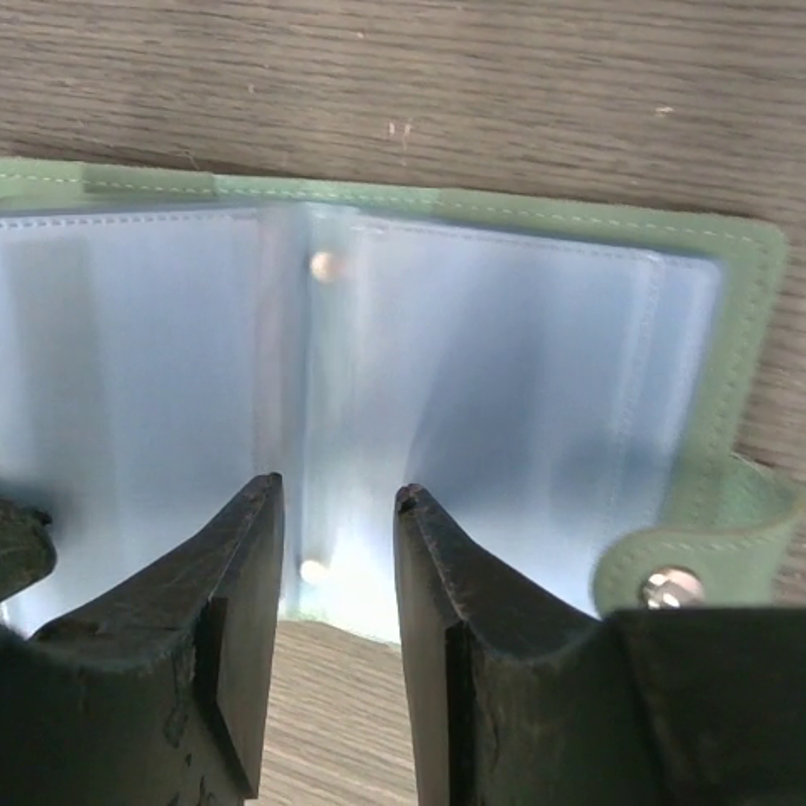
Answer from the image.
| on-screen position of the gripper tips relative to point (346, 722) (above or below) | above |
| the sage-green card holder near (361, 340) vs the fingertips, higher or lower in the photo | higher |
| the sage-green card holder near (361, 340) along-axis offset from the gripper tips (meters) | 0.02 |
